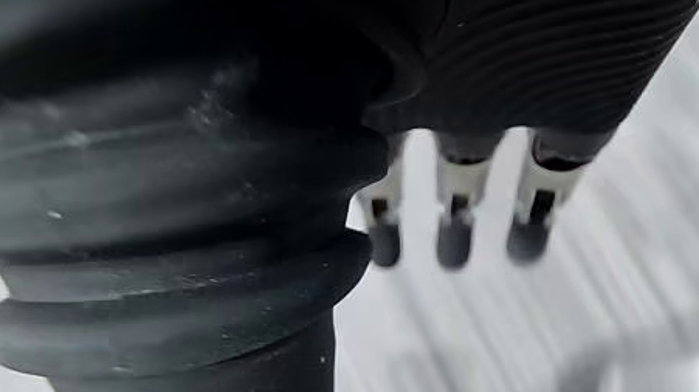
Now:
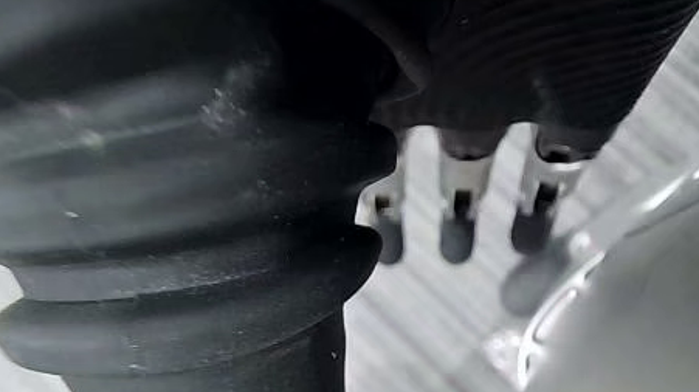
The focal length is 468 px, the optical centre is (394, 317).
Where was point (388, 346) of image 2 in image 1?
[418, 380]
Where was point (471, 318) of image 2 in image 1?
[506, 379]
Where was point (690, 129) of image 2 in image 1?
out of view
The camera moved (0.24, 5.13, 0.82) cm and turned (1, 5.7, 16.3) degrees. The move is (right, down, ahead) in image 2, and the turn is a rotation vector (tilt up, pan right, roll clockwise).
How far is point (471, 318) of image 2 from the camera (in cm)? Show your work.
In image 1: (506, 379)
Lens distortion: small
Without the rotation = (506, 379) rotated by (-1, -5.7, -16.3) degrees = (472, 359)
Parallax in y = 359 - 318 = 41 px
Pixels from centre = 359 - 317 = 42 px
Depth = (focal length × move down - pixels from centre × move ahead) / parallax = (468 × 5.13 - 42 × 0.82) / 41 = (2400.84 - 34.44) / 41 = 2366.4 / 41 = 57.7 cm
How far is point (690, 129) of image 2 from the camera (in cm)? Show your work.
In image 1: out of view, so can't triangulate
Estimated depth ≈ 51.8 cm
